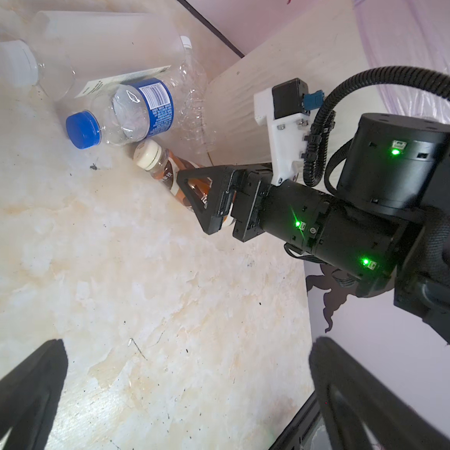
Would advancing the gripper 0.1 metres along its pointing direction leave the fingertips short of the point level with the white cap at pixel (16, 62)? (yes/no)
Yes
Which vertical direction in the image takes the gripper away from the white cap at pixel (16, 62), down or up?
down
Which direction, right or left, takes the gripper closer to the brown-labelled bottle at pixel (165, 168)?
left
